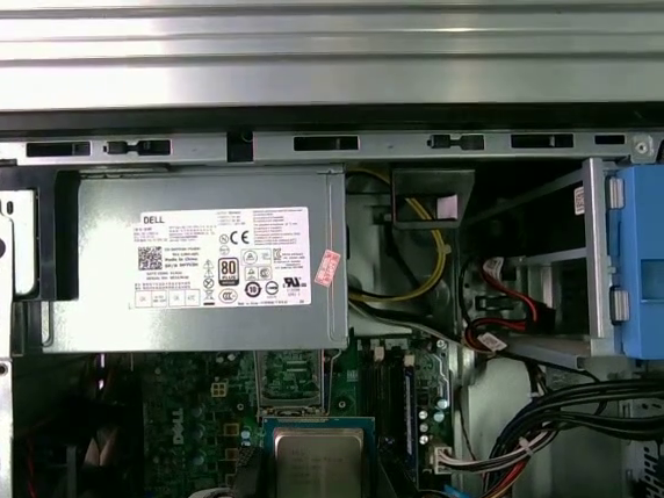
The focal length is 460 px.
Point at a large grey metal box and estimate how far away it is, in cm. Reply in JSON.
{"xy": [110, 318], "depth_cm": 19.9}
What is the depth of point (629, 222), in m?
0.193
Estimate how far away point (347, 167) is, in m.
0.210
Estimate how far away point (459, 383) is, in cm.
34.9
